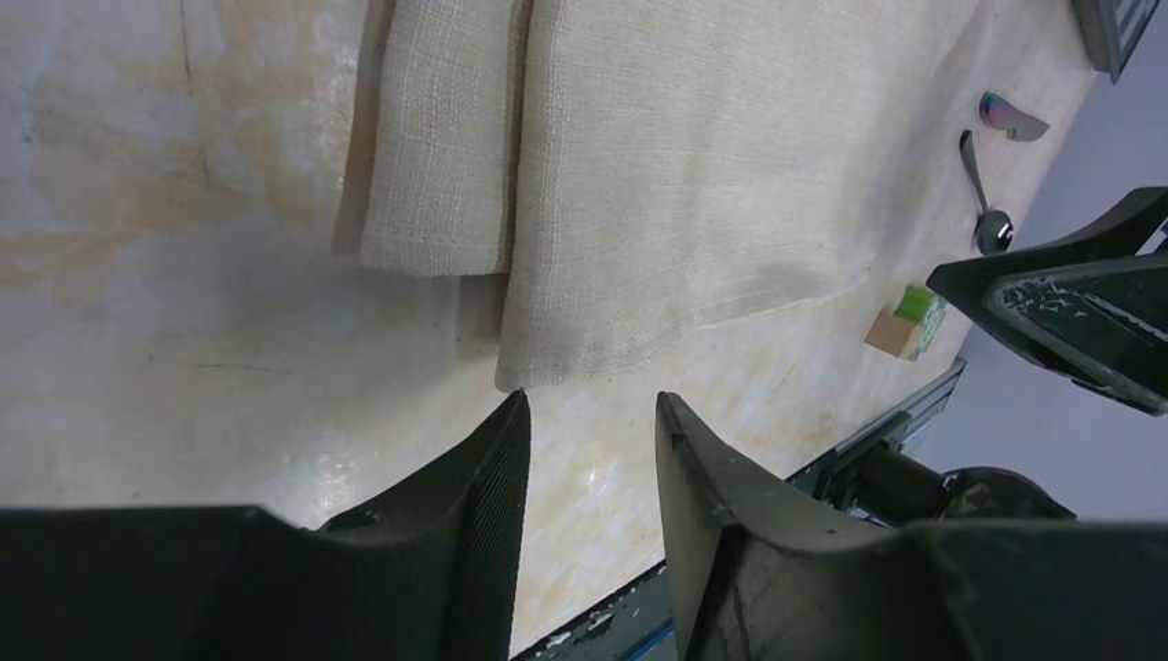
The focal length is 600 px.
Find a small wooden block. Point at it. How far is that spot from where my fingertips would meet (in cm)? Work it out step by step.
Where the fingertips would meet: at (593, 408), depth ≈ 14.9 cm
Small wooden block: at (894, 333), depth ≈ 40.2 cm
Ahead = object depth - fingertip depth = 40.2 - 14.9 = 25.3 cm
Right of the fingertips ≈ 20.4 cm
Down from the fingertips ≈ -1.7 cm
Total distance = √(ahead² + right² + down²) = √(25.3² + 20.4² + (-1.7)²) = 32.5 cm
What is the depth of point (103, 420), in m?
0.105
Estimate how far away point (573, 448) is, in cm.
21.4
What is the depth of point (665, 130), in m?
0.175
